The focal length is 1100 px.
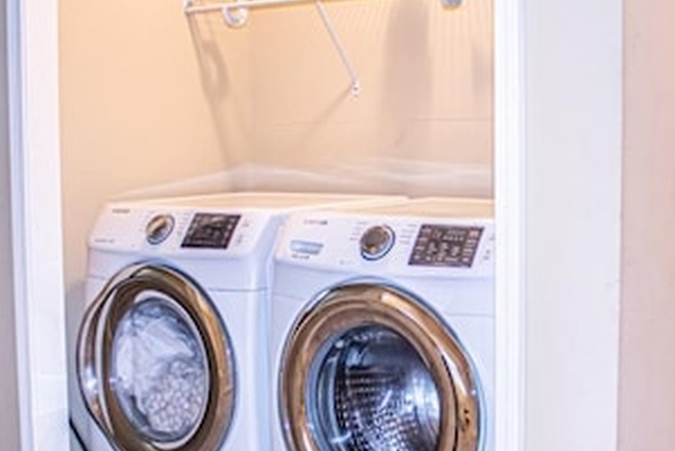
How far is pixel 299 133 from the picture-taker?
3.50 meters

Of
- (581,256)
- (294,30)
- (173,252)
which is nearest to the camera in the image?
(581,256)

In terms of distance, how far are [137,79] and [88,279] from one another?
643 millimetres

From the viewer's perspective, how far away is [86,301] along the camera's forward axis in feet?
9.91

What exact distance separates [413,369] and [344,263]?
0.28m

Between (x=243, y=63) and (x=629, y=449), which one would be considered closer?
(x=629, y=449)

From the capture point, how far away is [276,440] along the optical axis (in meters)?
2.61

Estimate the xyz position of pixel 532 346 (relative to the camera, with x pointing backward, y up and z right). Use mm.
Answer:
(-2017, -224, 362)

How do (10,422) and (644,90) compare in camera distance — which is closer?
(644,90)

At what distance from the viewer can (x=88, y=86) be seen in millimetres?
3124

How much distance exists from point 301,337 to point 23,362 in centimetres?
85

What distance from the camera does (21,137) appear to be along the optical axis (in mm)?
2878

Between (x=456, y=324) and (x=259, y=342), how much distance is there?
596mm

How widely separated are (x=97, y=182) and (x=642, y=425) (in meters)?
1.78

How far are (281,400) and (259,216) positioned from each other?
0.45m

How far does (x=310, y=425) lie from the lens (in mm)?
2512

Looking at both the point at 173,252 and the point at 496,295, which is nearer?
the point at 496,295

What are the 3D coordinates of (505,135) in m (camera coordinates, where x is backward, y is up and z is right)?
(-2.00, 0.16, 0.31)

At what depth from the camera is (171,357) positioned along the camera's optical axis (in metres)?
2.90

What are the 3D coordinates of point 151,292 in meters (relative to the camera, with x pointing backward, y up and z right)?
(-2.84, -0.17, -0.47)

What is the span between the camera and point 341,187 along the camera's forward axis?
11.1 ft

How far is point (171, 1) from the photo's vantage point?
3.35m

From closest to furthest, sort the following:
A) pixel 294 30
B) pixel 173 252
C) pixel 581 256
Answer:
1. pixel 581 256
2. pixel 173 252
3. pixel 294 30
